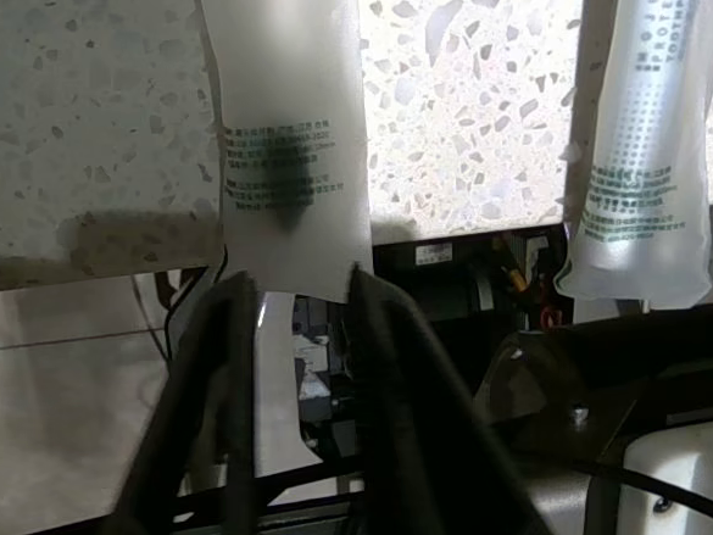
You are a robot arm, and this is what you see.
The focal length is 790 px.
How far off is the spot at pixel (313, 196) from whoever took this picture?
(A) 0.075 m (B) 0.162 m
B
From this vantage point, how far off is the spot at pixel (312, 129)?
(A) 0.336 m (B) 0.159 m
B
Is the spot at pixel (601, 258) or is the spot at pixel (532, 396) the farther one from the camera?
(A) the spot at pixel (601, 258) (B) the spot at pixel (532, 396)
B
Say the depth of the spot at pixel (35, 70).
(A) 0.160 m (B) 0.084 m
A
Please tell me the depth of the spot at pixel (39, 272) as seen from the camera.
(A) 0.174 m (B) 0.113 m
A
